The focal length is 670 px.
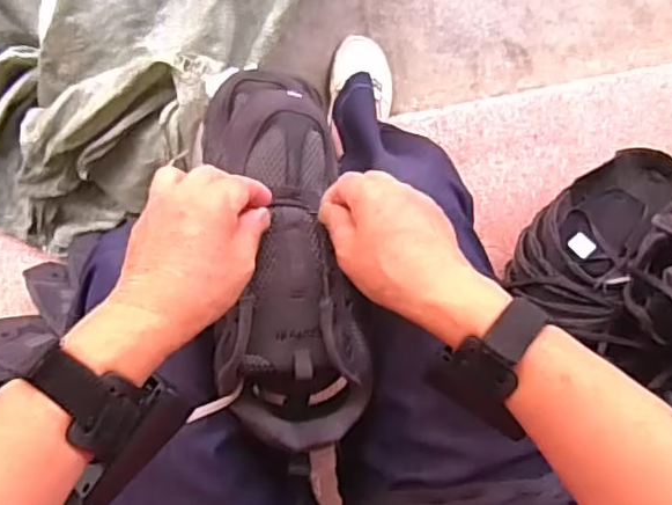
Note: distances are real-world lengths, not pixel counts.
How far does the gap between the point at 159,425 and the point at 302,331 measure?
0.117m

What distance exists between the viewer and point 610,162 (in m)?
0.889

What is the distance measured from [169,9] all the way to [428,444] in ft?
1.872

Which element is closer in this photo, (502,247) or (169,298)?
(169,298)

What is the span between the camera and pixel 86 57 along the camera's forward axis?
764 millimetres

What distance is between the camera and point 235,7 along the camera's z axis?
797mm

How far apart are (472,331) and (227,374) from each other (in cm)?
17.6

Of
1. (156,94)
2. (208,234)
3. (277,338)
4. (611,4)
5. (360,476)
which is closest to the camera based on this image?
(208,234)

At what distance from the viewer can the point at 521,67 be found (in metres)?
0.969

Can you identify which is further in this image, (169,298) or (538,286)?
(538,286)

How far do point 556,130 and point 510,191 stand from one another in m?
0.110

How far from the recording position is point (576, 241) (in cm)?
84.8

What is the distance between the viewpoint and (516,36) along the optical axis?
38.35 inches

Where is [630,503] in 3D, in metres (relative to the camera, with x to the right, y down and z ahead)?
(0.134, 0.114, 0.299)

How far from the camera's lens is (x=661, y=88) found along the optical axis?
950 millimetres

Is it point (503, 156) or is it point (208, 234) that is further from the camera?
point (503, 156)

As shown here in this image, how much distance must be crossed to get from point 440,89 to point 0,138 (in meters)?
0.579

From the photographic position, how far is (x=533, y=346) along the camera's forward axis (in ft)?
1.103

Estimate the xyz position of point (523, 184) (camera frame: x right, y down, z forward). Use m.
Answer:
(0.265, -0.096, 0.937)

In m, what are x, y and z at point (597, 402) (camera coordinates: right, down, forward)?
(0.125, 0.071, 0.314)

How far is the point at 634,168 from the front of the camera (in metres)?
0.897

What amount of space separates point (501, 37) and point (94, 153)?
23.02 inches

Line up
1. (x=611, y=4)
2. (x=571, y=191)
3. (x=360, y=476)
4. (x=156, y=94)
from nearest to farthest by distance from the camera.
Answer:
(x=360, y=476) < (x=156, y=94) < (x=571, y=191) < (x=611, y=4)
